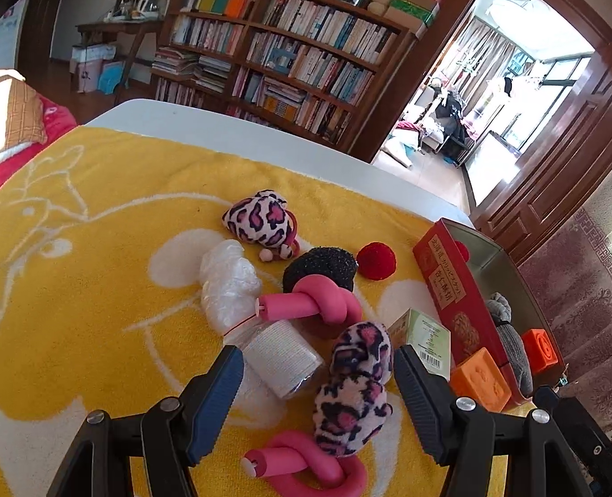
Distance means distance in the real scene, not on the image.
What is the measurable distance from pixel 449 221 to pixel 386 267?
0.473 feet

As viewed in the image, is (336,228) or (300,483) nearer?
(300,483)

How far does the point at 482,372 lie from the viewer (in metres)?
0.169

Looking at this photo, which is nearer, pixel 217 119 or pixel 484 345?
pixel 484 345

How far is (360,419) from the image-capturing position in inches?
4.64

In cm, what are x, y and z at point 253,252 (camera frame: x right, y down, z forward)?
(-4.6, 0.3, 24.2)

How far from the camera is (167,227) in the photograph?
22.7 cm

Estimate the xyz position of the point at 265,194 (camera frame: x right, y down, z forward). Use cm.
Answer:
(-3.9, -5.3, 26.2)

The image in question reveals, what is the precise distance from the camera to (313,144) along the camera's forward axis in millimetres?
493

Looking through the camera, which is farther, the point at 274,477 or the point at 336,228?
the point at 336,228

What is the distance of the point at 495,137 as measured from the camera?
3.414m

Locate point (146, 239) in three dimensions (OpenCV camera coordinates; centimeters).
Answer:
(-13.7, -1.1, 20.8)

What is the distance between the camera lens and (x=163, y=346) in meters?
0.156

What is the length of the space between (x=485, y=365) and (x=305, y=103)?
150.0 cm

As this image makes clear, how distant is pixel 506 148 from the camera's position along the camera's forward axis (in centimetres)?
299.2

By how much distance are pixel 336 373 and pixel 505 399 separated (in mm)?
154

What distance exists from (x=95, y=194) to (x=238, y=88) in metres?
1.553

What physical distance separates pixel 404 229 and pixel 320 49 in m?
1.286

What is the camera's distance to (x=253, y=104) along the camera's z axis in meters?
1.485

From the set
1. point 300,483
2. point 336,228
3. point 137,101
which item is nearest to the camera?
point 300,483

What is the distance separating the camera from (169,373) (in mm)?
144

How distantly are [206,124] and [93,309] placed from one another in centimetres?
36.2

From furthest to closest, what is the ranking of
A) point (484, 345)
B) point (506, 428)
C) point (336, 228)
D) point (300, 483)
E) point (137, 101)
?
point (137, 101)
point (336, 228)
point (484, 345)
point (300, 483)
point (506, 428)
